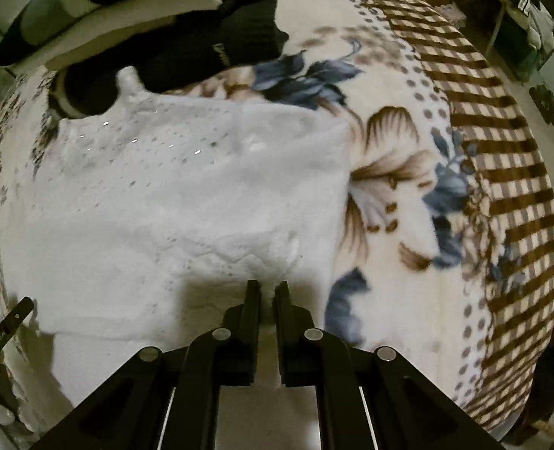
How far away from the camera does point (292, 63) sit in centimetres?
24.1

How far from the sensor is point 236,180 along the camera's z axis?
21.6 centimetres

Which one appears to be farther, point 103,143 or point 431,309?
point 103,143

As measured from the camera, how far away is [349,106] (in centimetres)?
22.4

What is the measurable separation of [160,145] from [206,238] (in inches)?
4.85

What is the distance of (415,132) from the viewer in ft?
0.70

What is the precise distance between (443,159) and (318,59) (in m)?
0.19

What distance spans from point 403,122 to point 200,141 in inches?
8.64

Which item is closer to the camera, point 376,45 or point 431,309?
point 431,309

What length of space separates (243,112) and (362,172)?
135mm

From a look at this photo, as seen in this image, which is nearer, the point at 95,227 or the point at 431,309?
the point at 431,309

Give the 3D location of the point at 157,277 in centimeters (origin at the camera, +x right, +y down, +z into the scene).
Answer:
(-11.9, 5.3, 21.2)

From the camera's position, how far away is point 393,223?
0.20m

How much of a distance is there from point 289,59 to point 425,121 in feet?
0.58

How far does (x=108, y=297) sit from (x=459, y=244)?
15.35 inches

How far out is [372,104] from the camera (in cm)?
22.2

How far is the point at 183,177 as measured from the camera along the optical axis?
0.734 ft

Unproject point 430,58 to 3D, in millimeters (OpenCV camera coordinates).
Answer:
(227, -242, 226)

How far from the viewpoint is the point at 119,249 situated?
22.2 centimetres

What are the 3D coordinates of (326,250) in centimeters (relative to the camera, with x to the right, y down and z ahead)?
(4.2, 2.1, 19.7)

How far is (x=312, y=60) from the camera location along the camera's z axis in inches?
9.43
